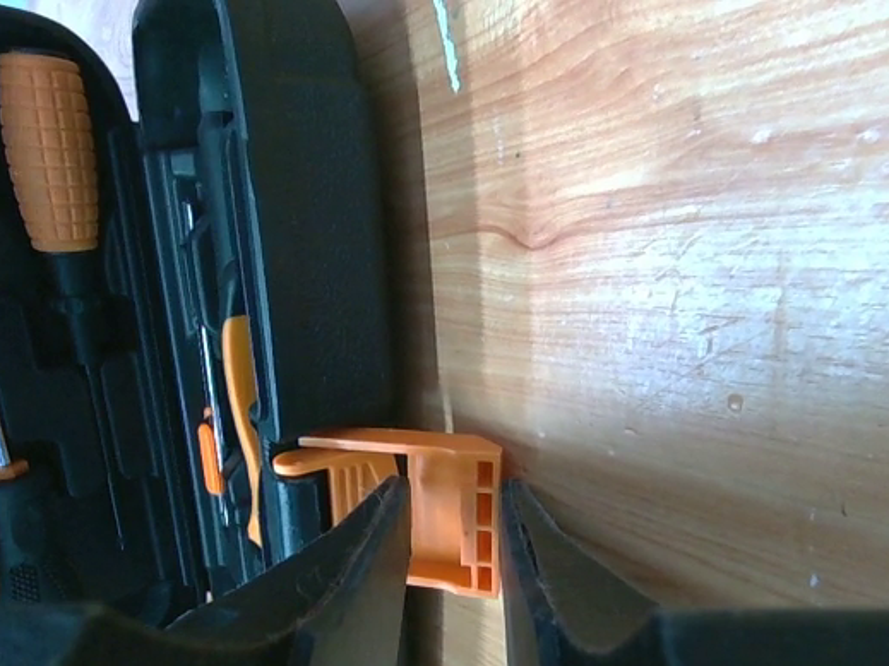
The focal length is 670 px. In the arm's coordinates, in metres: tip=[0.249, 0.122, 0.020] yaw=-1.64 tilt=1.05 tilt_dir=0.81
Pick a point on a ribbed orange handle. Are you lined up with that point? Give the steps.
Ribbed orange handle: at (40, 89)
Spot straight below the gripper: (454, 494)
Offset right in the picture ~ -0.115 m
Offset up in the picture ~ 0.093 m
Picture right, in the arm's axes = (cos(yaw), sin(yaw)) = (cos(-1.64), sin(-1.64)) = (-0.069, -0.998)
Picture up, in the arm's axes = (-sin(yaw), cos(yaw)) = (0.998, -0.069)
Move = offset right * picture right + offset up * picture up = -0.115 * (-0.069, -0.998) + 0.093 * (0.998, -0.069) = (0.101, 0.108) m
New position = tip + move = (0.249, 0.122) + (0.101, 0.108) = (0.350, 0.230) m
Distance to move = sqrt(0.101**2 + 0.108**2) = 0.148 m
Lined up (within 0.02 m)? 0.148 >= 0.02, so no
